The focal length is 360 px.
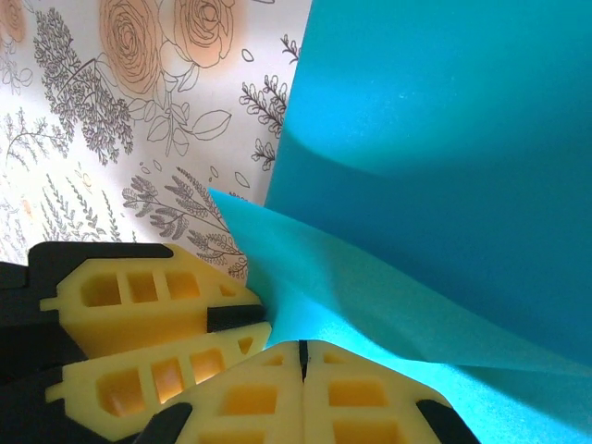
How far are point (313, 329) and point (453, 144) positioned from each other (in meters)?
0.07

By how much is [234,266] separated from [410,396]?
0.08 meters

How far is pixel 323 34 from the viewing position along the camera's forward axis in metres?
0.08

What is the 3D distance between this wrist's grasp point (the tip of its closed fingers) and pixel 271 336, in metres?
0.03

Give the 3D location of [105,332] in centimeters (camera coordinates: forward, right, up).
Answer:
(9.5, -5.1, -2.9)

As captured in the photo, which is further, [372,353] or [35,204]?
[35,204]

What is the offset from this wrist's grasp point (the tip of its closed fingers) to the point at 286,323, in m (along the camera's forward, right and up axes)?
(0.026, -0.005, 0.002)

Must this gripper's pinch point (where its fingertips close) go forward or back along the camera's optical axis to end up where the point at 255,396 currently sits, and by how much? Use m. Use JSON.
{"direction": "back", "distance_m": 0.022}

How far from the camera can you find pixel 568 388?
73mm

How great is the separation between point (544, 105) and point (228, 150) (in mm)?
85

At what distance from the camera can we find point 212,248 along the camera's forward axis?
0.457 feet

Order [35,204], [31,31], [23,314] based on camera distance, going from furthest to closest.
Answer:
[35,204], [31,31], [23,314]

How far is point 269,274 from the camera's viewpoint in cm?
11.9

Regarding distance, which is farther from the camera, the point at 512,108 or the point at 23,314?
the point at 23,314

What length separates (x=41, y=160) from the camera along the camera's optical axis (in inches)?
8.75

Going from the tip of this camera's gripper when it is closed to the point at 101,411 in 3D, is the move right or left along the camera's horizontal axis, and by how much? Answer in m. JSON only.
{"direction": "left", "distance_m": 0.045}

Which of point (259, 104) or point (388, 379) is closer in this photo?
point (388, 379)

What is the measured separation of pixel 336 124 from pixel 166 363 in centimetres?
7.6

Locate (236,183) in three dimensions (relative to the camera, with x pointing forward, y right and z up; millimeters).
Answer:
(119, -20, 12)

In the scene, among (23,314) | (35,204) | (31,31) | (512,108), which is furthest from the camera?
(35,204)

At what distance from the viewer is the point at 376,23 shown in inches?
2.87

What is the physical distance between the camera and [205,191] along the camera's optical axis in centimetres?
13.0

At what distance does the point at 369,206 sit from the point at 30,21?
0.19 m

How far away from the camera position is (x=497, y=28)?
0.06 metres

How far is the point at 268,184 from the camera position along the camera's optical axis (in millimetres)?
110

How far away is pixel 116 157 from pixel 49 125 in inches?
2.71

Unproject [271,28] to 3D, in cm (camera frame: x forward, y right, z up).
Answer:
(9.2, -0.7, 4.9)
